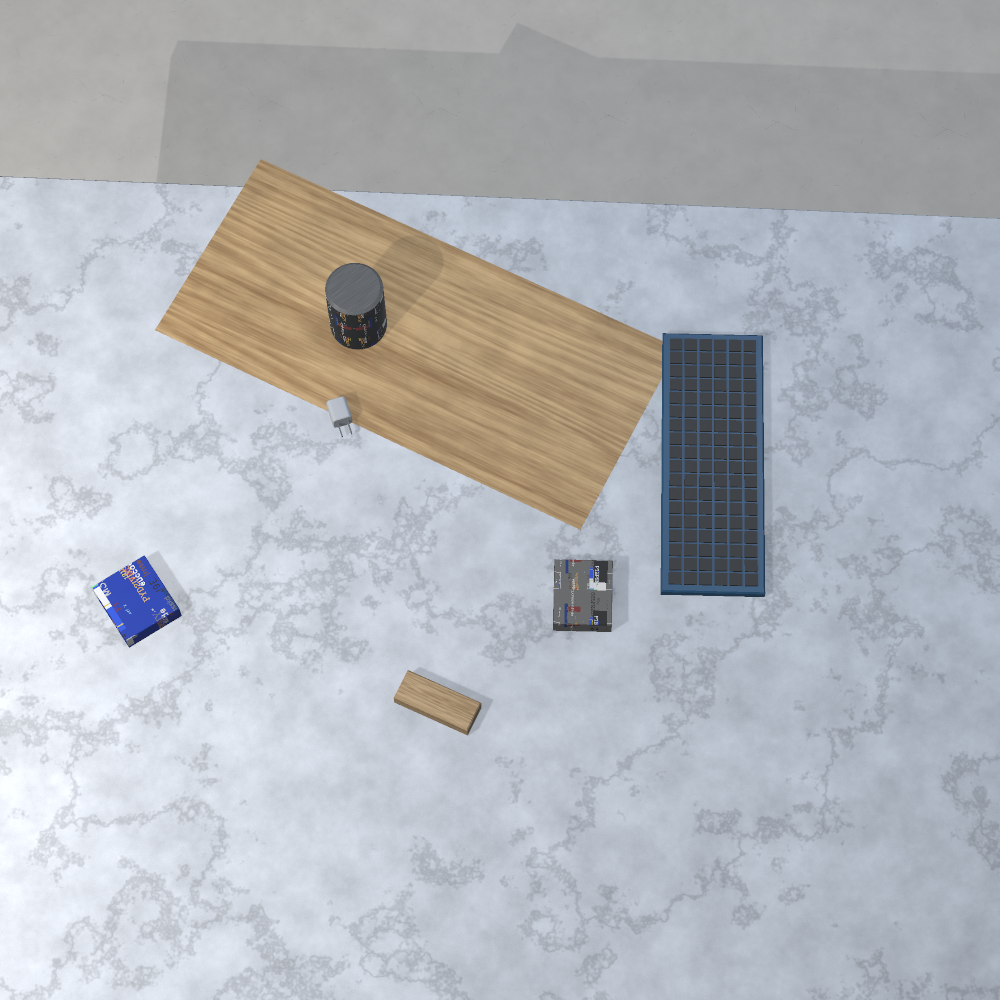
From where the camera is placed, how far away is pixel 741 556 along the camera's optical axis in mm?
3387

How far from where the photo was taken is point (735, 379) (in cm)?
348.3

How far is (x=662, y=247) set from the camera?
3.572 meters

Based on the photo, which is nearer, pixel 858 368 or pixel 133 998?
pixel 133 998

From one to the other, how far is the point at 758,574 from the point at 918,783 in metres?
0.326

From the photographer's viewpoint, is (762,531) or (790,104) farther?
(790,104)

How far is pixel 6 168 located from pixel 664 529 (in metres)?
1.488

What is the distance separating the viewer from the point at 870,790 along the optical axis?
3.289 m

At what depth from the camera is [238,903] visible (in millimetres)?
3243

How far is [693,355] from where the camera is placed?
11.461 feet

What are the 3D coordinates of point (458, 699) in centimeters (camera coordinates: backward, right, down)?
(-331.5, -5.1, 24.4)

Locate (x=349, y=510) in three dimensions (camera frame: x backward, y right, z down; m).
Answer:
(-3.434, -0.191, 0.013)

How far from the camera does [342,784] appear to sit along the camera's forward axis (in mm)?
3298

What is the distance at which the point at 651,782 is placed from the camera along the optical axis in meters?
3.295

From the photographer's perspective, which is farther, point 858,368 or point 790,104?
point 790,104

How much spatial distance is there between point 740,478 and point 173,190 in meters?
0.855

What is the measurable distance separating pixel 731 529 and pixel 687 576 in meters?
0.086

